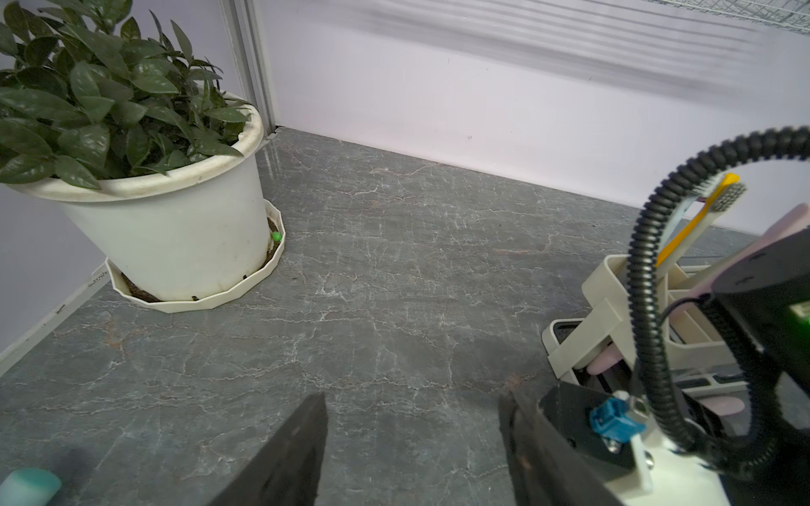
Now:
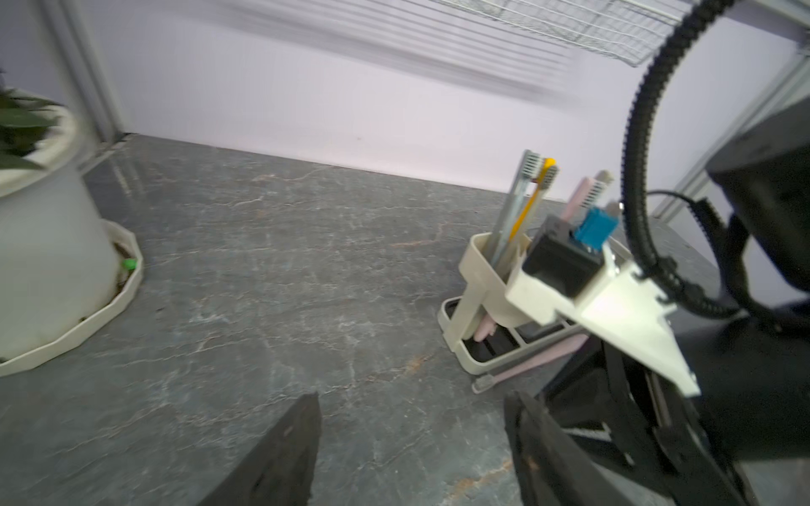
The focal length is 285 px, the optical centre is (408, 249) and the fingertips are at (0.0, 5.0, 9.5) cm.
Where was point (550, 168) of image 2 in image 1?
[732, 186]
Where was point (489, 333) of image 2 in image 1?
[609, 368]
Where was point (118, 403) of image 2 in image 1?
[263, 351]
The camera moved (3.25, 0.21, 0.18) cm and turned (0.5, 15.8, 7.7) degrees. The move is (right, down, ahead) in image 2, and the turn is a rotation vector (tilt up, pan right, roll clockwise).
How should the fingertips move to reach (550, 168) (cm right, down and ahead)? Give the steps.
Match in image 1: (732, 186)
Lens distortion: small
Without the rotation = (732, 186) rotated by (-0.5, -15.8, -7.7) degrees = (584, 172)
Disparity in x = 584 - 550 = 34 px
Pixels from centre = 584 - 408 = 176 px
Depth = (focal length × move right - pixels from centre × move ahead) / disparity = (285 × 3.25 - 176 × 0.18) / 34 = (926.25 - 31.68) / 34 = 894.57 / 34 = 26.3 cm
Right of the camera ≈ 13.1 cm
Down from the camera ≈ -7.0 cm
Offset = (right, down, depth) - fingertips = (13.1, -7.0, 26.3) - (0.0, 5.0, 9.5) = (13.1, -12.0, 16.8) cm
Would the fingertips close on that exact spot? no
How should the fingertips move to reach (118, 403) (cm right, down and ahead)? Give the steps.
Match in image 1: (263, 351)
Lens distortion: small
Without the rotation = (263, 351) rotated by (-0.5, -15.8, -7.7) degrees = (164, 403)
Disparity in x = 164 - 118 = 46 px
Pixels from centre = 164 - 408 = -244 px
Depth = (focal length × move right - pixels from centre × move ahead) / disparity = (285 × 3.25 - (-244) × 0.18) / 46 = (926.25 - (-43.92)) / 46 = 970.17 / 46 = 21.1 cm
Right of the camera ≈ -21.6 cm
Down from the camera ≈ 10.7 cm
Offset = (right, down, depth) - fingertips = (-21.6, 10.7, 21.1) - (0.0, 5.0, 9.5) = (-21.6, 5.7, 11.6) cm
Would the fingertips close on that exact spot? no
